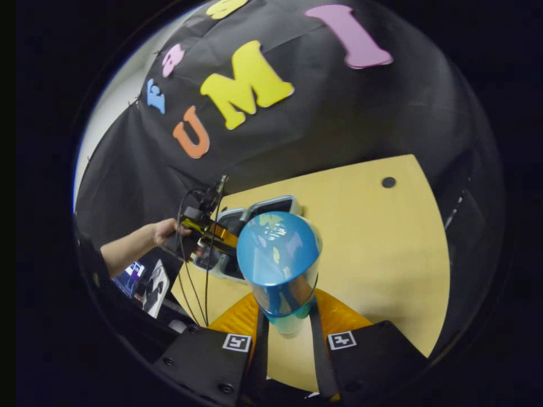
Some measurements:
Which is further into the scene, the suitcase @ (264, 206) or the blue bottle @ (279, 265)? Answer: the suitcase
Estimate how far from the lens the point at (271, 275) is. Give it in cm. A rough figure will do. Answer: about 6 centimetres
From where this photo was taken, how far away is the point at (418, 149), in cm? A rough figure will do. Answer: about 58 centimetres
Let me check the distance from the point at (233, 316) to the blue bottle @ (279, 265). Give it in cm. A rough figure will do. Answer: about 6 centimetres
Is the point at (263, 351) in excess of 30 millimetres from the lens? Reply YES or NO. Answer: YES
